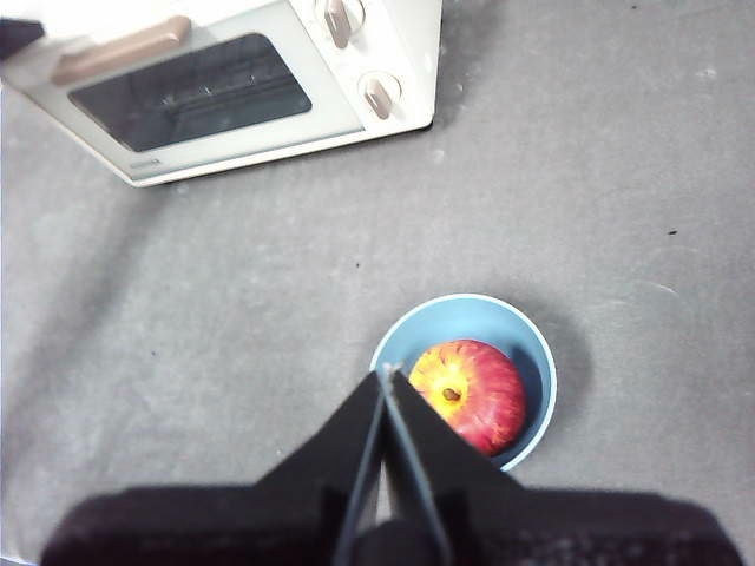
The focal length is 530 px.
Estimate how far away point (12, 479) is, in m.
0.504
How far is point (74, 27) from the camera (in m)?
0.425
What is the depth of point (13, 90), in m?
0.490
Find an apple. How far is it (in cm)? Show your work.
Position in the image: (465, 377)
Endpoints: (433, 345), (519, 432)
Apparent size = sqrt((519 - 433)**2 + (432 - 345)**2) = 122 px
Actual size ~ 7.3 cm
Depth = focal length * actual size / apparent size = 530 * 7.3 / 122 = 31.7 cm
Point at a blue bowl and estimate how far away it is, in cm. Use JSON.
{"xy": [452, 317], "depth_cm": 37.6}
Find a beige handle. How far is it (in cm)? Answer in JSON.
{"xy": [161, 38], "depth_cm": 40.0}
